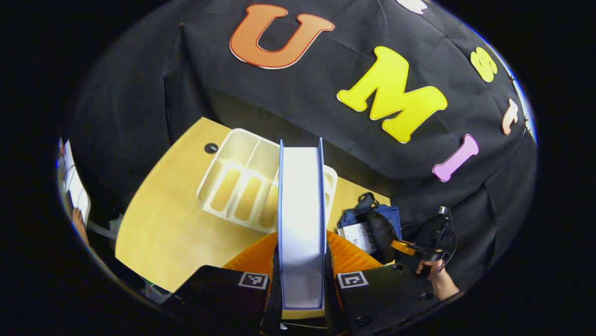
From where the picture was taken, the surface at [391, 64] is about 306 millimeters away.
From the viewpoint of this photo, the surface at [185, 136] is 510 millimeters away.
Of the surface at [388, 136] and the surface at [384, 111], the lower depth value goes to the surface at [384, 111].
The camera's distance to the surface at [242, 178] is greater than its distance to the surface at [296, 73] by 123 millimeters.
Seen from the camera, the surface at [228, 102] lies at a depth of 498 millimeters.
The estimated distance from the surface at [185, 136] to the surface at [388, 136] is 784 millimeters.
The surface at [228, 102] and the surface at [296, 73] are 275 millimeters apart.
